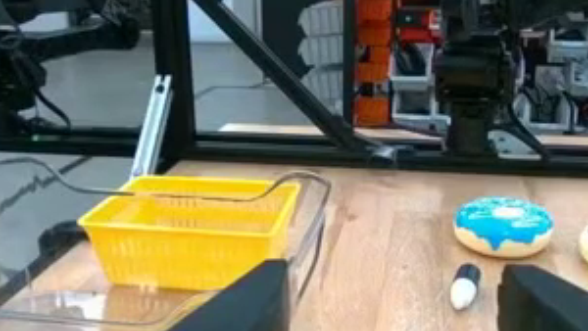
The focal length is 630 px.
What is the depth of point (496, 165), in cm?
74.3
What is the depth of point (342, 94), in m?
2.805
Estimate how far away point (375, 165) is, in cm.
76.0
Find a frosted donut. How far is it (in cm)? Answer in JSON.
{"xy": [504, 224], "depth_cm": 53.6}
